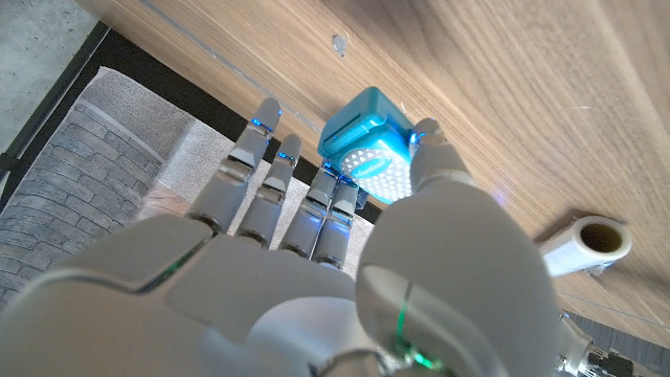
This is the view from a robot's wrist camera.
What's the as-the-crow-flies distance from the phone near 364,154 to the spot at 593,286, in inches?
~24.2 inches
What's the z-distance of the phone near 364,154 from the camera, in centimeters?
~13.4 centimeters
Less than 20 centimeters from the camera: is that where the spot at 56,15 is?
no
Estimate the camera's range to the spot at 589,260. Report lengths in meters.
~0.266 meters
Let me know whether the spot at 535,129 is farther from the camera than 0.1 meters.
yes
